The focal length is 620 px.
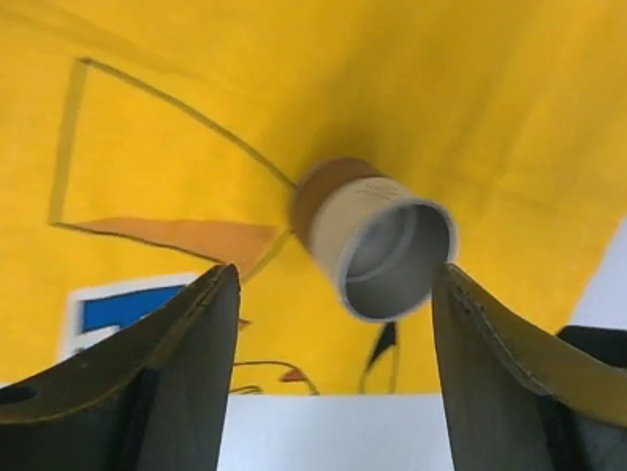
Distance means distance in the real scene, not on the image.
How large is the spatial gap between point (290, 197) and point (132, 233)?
0.321ft

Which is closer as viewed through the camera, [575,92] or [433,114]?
[433,114]

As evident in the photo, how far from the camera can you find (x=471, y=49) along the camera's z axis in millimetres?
397

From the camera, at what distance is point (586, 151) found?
0.495 m

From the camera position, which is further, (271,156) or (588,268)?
(588,268)

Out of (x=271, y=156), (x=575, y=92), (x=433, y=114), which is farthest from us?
(x=575, y=92)

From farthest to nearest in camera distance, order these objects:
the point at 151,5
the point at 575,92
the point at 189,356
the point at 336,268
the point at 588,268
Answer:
1. the point at 588,268
2. the point at 575,92
3. the point at 336,268
4. the point at 151,5
5. the point at 189,356

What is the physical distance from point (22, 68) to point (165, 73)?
0.067 m

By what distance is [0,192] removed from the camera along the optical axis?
1.017ft

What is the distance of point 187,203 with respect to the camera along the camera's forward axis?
0.359 metres

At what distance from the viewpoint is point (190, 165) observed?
34.8 cm

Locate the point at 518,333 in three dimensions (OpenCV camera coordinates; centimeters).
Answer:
(3.3, 1.6, 9.9)

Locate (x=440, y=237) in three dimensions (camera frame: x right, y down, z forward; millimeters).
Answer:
(73, 1, 354)

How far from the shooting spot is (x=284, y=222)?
395mm

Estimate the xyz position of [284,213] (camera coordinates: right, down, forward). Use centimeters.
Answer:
(-1.8, -1.4, 39.2)

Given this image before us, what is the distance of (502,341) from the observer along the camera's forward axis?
0.313 feet

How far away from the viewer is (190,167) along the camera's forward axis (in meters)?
0.348

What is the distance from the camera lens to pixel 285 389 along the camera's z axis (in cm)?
46.8

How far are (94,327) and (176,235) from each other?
7.3cm

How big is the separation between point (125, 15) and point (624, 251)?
504 mm

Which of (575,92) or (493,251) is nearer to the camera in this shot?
(575,92)

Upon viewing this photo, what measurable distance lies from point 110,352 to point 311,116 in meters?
0.289

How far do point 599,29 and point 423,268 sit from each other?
0.773 feet
